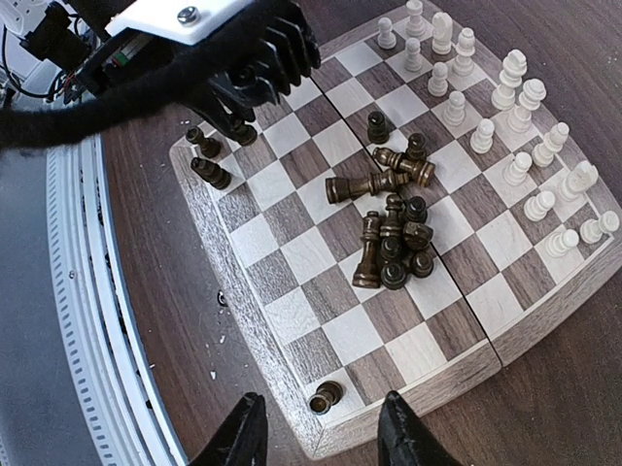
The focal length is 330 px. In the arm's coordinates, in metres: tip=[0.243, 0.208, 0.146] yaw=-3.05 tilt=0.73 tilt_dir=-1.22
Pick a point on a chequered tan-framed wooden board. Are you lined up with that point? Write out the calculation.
Chequered tan-framed wooden board: at (429, 340)
Where the gripper would land if it went straight down: (361, 363)
Offset right in the picture ≈ 0.042 m
Offset up in the picture ≈ 0.013 m
Picture right, in the arm's axes = (cos(yaw), sin(yaw)) = (cos(-3.05), sin(-3.05)) = (-0.996, -0.091)
Picture up, in the arm's axes = (-sin(yaw), cos(yaw)) = (0.091, -0.996)
Move = offset right × picture right + offset up × picture up = 0.042 × (-0.996, -0.091) + 0.013 × (0.091, -0.996) = (-0.041, -0.017) m
Target = tip + move = (0.243, 0.208) + (-0.041, -0.017) = (0.202, 0.191) m
Length of the move = √((-0.041)² + (-0.017)²) = 0.044 m
Lined up (within 0.02 m)? 0.044 ≥ 0.02, so no
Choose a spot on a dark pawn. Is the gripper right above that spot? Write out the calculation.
Dark pawn: at (206, 169)
Where the gripper would land if it went straight down: (361, 363)
Offset right in the picture ≈ -0.098 m
Offset up in the picture ≈ 0.132 m
Picture right, in the arm's axes = (cos(yaw), sin(yaw)) = (cos(-3.05), sin(-3.05)) = (-0.996, -0.091)
Picture up, in the arm's axes = (-sin(yaw), cos(yaw)) = (0.091, -0.996)
Move = offset right × picture right + offset up × picture up = -0.098 × (-0.996, -0.091) + 0.132 × (0.091, -0.996) = (0.110, -0.123) m
Target = tip + move = (0.243, 0.208) + (0.110, -0.123) = (0.353, 0.085) m
Length of the move = √(0.110² + (-0.123)²) = 0.165 m
Lined up (within 0.02 m)? 0.165 ≥ 0.02, so no
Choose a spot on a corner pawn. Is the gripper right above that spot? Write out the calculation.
Corner pawn: at (437, 84)
Where the gripper would land if it went straight down: (361, 363)
Offset right in the picture ≈ 0.071 m
Offset up in the picture ≈ 0.188 m
Picture right, in the arm's axes = (cos(yaw), sin(yaw)) = (cos(-3.05), sin(-3.05)) = (-0.996, -0.091)
Picture up, in the arm's axes = (-sin(yaw), cos(yaw)) = (0.091, -0.996)
Move = offset right × picture right + offset up × picture up = 0.071 × (-0.996, -0.091) + 0.188 × (0.091, -0.996) = (-0.054, -0.194) m
Target = tip + move = (0.243, 0.208) + (-0.054, -0.194) = (0.189, 0.014) m
Length of the move = √((-0.054)² + (-0.194)²) = 0.201 m
Lined up (within 0.02 m)? 0.201 ≥ 0.02, so no
